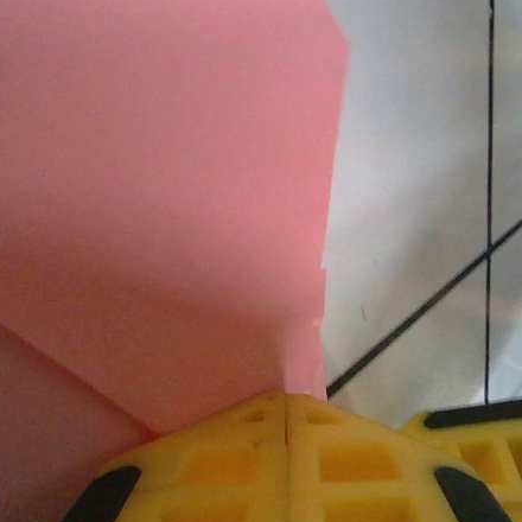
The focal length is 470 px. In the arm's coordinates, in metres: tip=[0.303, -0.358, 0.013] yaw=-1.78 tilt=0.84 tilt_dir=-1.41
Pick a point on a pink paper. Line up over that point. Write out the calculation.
Pink paper: at (109, 172)
Spot straight below the gripper: (270, 411)
Gap right in the picture ~ -0.032 m
Gap up in the picture ~ 0.049 m
Picture right, in the arm's axes = (cos(yaw), sin(yaw)) = (cos(-1.78), sin(-1.78)) = (-0.208, -0.978)
Picture up, in the arm's axes = (-sin(yaw), cos(yaw)) = (0.978, -0.208)
Move = gap right * picture right + gap up * picture up = -0.032 * (-0.208, -0.978) + 0.049 * (0.978, -0.208) = (0.055, 0.021) m
Target = tip + move = (0.303, -0.358) + (0.055, 0.021) = (0.358, -0.337) m
Distance to move = sqrt(0.055**2 + 0.021**2) = 0.059 m
Already lined up (within 0.02 m)? 0.059 >= 0.02, so no
